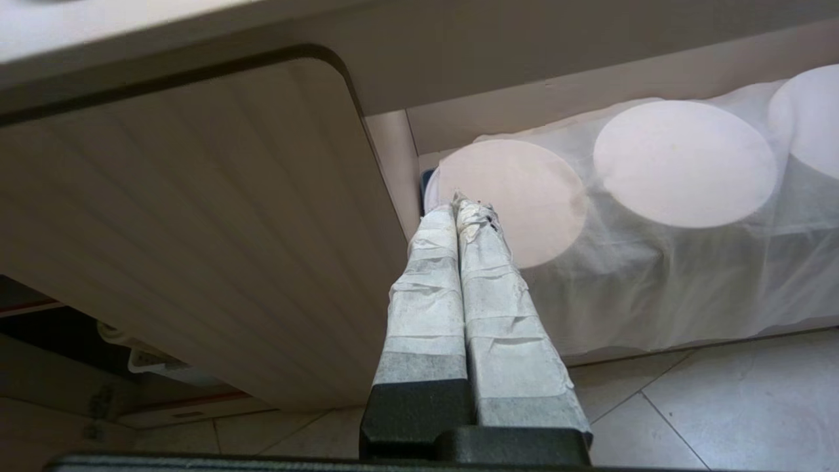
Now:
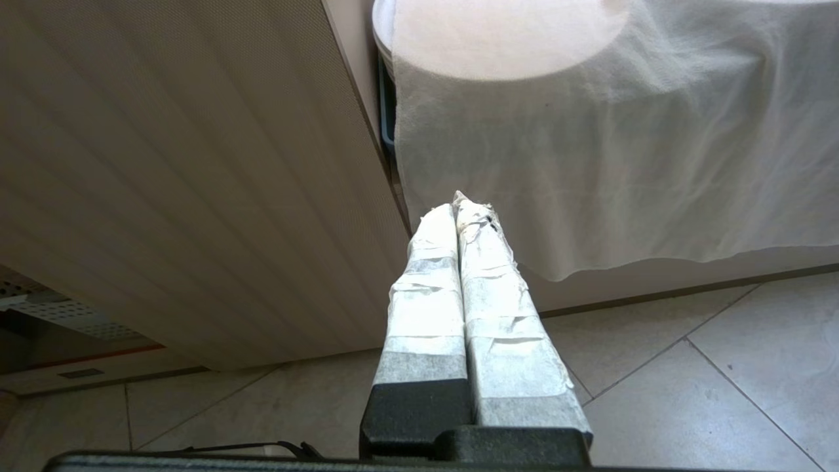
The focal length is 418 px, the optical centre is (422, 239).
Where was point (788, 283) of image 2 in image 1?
[717, 349]
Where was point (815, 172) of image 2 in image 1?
[708, 301]
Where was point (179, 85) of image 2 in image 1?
[333, 292]
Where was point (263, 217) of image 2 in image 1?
[357, 337]
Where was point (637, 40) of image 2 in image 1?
[590, 239]
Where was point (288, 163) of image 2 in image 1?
[381, 316]
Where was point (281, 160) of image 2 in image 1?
[378, 315]
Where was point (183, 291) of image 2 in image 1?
[290, 370]
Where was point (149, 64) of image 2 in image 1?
[321, 286]
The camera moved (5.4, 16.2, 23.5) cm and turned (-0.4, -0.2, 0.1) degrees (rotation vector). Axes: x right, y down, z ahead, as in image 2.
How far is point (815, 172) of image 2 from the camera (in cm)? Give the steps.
In image 1: (708, 301)
Lens distortion: too large to triangulate
Estimated depth ≈ 42.0 cm
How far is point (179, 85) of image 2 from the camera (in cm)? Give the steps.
In image 1: (333, 292)
Lens distortion: small
Corrected for the turn = (333, 292) rotated by (0.4, 0.2, -0.1) degrees = (335, 289)
Shift in y = 289 - 85 = 204 px
Pixels from centre = 289 - 239 = 50 px
Depth = (focal length × move down - pixels from centre × move ahead) / shift = (418 × 16.2 - 50 × 23.5) / 204 = (6771.6 - 1175) / 204 = 5596.6 / 204 = 27.4 cm
